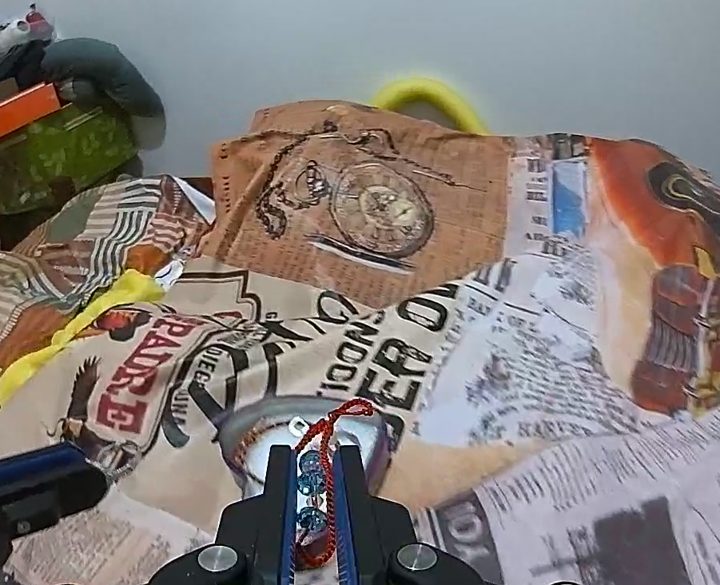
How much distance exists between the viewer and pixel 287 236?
0.557 metres

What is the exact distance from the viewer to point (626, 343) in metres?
0.376

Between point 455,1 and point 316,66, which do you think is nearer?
point 455,1

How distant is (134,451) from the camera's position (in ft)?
1.026

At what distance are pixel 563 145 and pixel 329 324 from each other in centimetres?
51.1

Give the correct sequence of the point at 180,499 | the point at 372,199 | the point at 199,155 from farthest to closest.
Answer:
1. the point at 199,155
2. the point at 372,199
3. the point at 180,499

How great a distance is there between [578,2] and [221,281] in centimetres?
115.0

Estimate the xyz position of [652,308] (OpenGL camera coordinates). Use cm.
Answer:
(28.0, -0.8, -41.1)

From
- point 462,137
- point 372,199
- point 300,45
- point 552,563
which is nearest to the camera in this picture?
point 552,563

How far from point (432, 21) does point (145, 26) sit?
37.14 inches

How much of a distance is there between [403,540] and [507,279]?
361 millimetres

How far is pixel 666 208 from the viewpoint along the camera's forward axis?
533mm

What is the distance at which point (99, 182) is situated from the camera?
4.968 feet

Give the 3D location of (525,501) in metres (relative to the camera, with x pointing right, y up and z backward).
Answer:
(0.087, -0.103, -0.225)

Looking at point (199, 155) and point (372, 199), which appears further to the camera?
point (199, 155)

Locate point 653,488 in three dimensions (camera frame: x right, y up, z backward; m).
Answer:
(0.172, -0.106, -0.231)

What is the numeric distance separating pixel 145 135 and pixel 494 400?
1.743 m

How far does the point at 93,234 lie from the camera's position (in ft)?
3.213

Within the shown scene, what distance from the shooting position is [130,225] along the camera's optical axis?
96.2cm

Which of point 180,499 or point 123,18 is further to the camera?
point 123,18

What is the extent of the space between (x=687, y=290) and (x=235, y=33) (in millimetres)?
1403

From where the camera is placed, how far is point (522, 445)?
0.885ft

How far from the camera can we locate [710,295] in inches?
17.04
